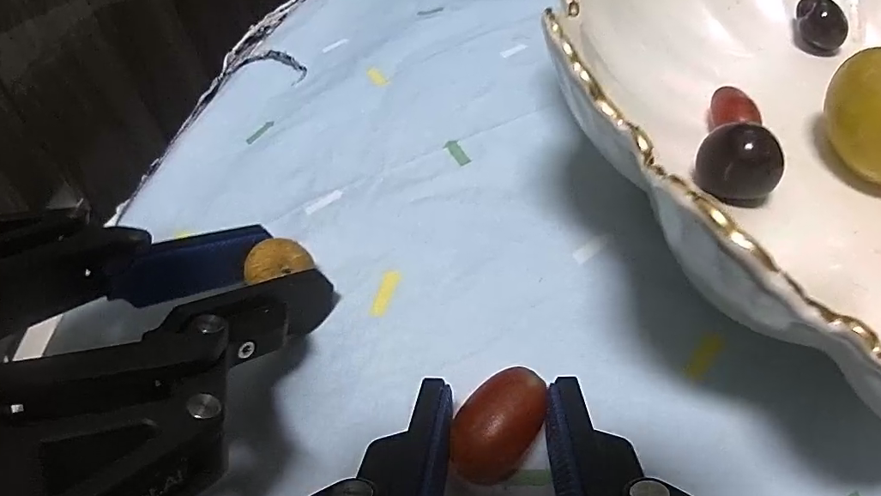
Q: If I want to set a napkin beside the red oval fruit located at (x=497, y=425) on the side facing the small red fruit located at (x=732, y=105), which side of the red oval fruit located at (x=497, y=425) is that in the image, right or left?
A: right
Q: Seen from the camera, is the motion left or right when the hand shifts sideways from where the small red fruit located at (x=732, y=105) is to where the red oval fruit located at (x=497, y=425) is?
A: left
